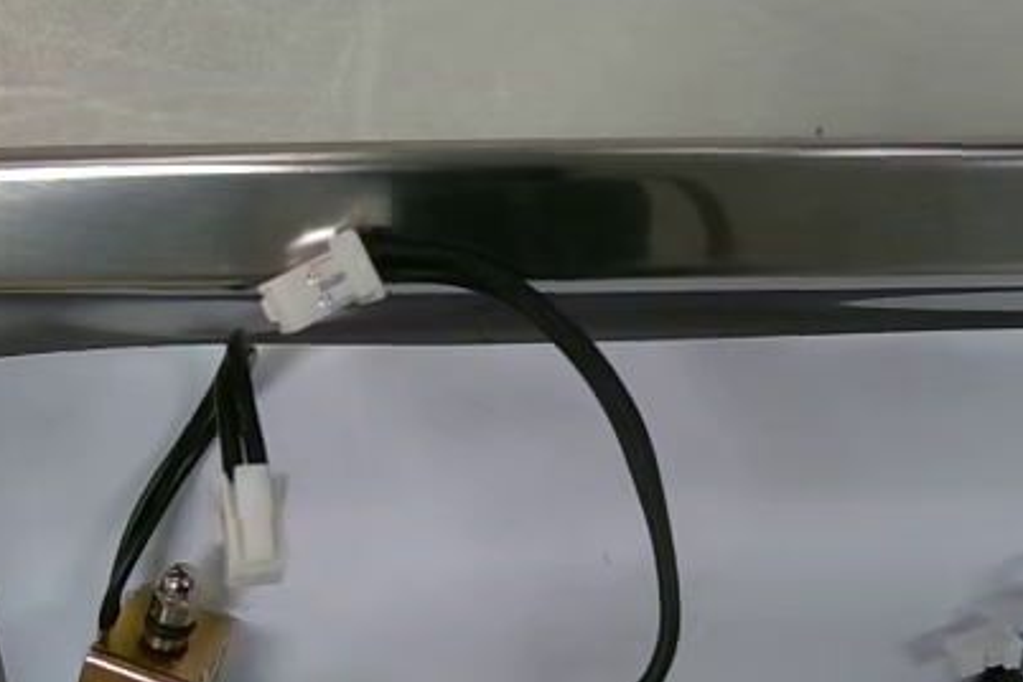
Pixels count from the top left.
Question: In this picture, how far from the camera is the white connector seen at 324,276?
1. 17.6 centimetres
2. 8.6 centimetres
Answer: 2

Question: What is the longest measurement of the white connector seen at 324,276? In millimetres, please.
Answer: 10 millimetres

